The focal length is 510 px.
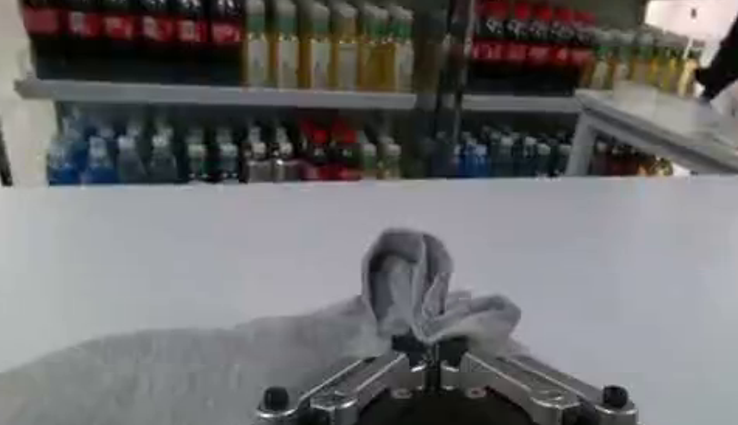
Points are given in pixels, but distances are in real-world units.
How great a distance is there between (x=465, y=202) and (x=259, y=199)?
0.217m

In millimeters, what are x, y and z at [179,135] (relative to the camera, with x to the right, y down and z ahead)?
(-484, -196, 1340)

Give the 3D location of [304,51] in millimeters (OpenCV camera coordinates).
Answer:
(-153, -385, 1242)

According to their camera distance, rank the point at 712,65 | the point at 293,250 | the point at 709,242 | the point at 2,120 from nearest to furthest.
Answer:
1. the point at 293,250
2. the point at 709,242
3. the point at 2,120
4. the point at 712,65

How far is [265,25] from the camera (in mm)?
1221

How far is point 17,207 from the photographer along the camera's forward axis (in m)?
0.457

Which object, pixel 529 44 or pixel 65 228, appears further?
pixel 529 44

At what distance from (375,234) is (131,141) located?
36.93 inches

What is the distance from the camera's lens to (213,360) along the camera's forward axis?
280 mm

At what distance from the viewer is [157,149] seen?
1.223m

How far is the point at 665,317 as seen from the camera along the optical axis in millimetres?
384

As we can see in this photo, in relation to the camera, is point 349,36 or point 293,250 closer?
point 293,250

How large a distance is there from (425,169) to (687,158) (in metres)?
0.602

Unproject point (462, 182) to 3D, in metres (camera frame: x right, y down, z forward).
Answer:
(0.112, -0.036, 0.605)

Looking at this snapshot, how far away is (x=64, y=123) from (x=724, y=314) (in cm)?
143.6

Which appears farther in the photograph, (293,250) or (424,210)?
(424,210)

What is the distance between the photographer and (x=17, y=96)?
1.107 meters

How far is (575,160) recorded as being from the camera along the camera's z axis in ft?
4.402

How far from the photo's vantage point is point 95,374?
277mm

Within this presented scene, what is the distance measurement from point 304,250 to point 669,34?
1669 millimetres

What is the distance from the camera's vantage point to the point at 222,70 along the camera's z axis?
1.227 metres

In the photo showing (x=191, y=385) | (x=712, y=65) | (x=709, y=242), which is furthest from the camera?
(x=712, y=65)

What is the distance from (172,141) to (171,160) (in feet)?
0.182
